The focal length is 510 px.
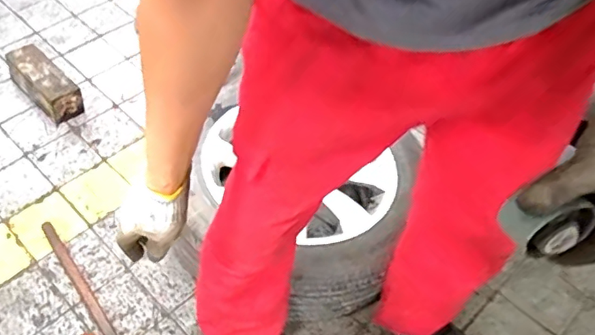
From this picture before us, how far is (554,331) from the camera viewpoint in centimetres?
126.3

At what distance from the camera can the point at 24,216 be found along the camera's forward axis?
1187 millimetres

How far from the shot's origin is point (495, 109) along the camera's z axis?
63.6 cm

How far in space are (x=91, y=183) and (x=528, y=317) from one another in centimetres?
110.4

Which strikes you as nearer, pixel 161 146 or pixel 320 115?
pixel 161 146

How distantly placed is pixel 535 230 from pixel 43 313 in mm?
982

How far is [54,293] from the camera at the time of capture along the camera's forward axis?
1076mm

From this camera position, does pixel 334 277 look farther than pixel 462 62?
Yes

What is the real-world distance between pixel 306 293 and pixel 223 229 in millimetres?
334

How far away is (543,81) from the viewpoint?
620 millimetres

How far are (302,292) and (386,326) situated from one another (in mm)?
241

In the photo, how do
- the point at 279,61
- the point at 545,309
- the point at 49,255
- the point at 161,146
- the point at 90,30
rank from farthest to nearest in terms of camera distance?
the point at 90,30 > the point at 545,309 > the point at 49,255 > the point at 279,61 > the point at 161,146

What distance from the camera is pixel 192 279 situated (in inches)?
45.95

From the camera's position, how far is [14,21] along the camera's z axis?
1.65 m

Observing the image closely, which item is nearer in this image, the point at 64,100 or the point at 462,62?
the point at 462,62

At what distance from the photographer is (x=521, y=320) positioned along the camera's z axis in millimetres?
1261

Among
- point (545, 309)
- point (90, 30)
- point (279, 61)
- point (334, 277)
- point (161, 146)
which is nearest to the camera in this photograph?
point (161, 146)

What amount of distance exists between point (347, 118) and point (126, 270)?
2.519 ft

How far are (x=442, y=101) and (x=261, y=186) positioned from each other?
0.750ft

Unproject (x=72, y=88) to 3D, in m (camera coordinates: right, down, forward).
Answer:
(-0.639, -0.225, 1.389)

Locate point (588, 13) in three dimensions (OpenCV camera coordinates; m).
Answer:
(0.290, -0.156, 0.602)

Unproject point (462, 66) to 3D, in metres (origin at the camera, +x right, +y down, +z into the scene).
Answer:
(0.169, -0.105, 0.596)

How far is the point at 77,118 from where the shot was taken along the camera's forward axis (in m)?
1.41
